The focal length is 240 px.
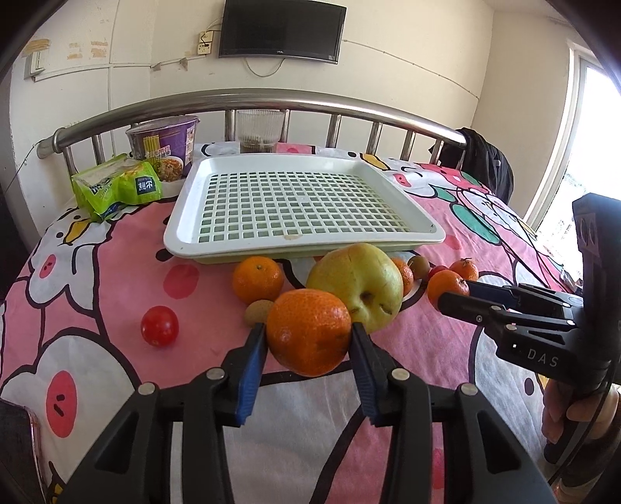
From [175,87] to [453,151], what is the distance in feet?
5.40

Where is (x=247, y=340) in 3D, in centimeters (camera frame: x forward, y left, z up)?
(10.1, 2.6, -3.3)

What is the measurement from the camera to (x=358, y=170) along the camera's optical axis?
0.42m

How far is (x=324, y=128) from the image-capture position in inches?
58.88

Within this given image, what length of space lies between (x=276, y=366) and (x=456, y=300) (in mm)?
136

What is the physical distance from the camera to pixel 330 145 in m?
0.62

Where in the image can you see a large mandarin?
(308, 333)

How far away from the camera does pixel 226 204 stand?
0.930ft

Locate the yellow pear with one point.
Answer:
(359, 284)

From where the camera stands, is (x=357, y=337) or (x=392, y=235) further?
(x=392, y=235)

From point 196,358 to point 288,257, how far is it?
131 mm

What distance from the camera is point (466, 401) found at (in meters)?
0.06

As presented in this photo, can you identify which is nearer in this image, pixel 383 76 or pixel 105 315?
pixel 105 315

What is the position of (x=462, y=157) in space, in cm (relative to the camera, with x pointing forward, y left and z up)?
(71.0, -60.1, 42.4)

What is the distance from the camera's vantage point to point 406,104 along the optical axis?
1.41m

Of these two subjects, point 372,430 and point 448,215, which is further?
point 448,215

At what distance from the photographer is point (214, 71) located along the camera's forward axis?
1053mm

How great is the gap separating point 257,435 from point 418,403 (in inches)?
4.23

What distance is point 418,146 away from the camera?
167.8cm
